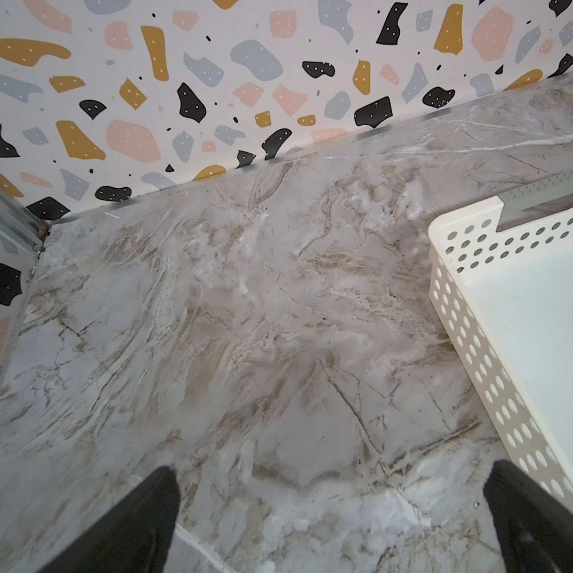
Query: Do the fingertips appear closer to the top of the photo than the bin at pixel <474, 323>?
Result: no
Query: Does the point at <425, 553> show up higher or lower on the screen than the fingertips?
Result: lower
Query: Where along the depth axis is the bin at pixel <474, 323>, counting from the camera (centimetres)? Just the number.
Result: 21.9
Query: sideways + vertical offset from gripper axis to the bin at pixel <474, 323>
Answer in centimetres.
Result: right 10.0, then down 2.3
